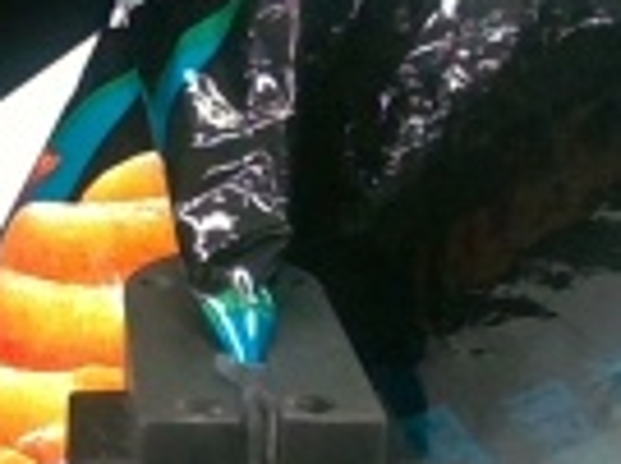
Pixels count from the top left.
depth of the point at <494, 66>
Give it in inches. No need to be exact. Digits only.
Answer:
4
depth of the point at <190, 314>
Give it in inches. No need to be exact. Digits only.
Answer:
4
depth of the point at <204, 310>
Give it in inches. No need to be exact. Digits only.
Answer:
4
depth of the point at <158, 383>
Give it in inches. No need to be exact. Digits only.
Answer:
3
depth of the point at <361, 2>
Give it in inches. No need to be exact. Digits only.
Answer:
4
depth of the point at <20, 135>
Give it in inches. No need to be exact. Digits only.
Answer:
19
What's the camera depth reading for the point at <333, 420> in inches? No need to be exact. Digits only.
Answer:
3
